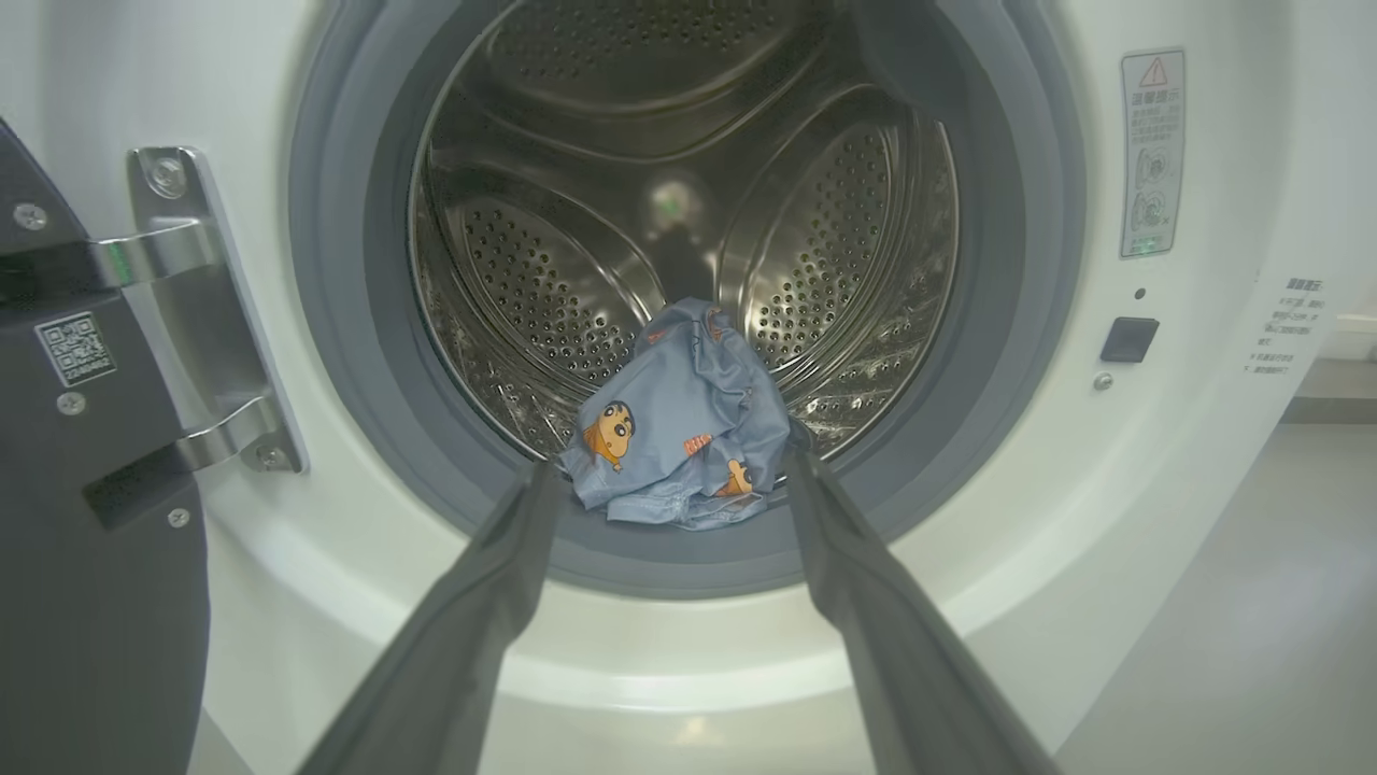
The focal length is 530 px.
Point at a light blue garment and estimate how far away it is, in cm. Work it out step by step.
Pixel: (676, 450)
Edge pixels: (622, 520), (755, 354)
Size in the image = √((755 − 622)² + (520 − 354)²) = 213 px
Real size ≈ 14.9 cm
Depth = focal length × real size / size in the image = 530 × 14.9 / 213 = 37.1 cm
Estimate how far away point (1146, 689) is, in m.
0.60
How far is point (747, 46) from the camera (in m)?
0.49
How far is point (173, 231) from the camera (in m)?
0.19
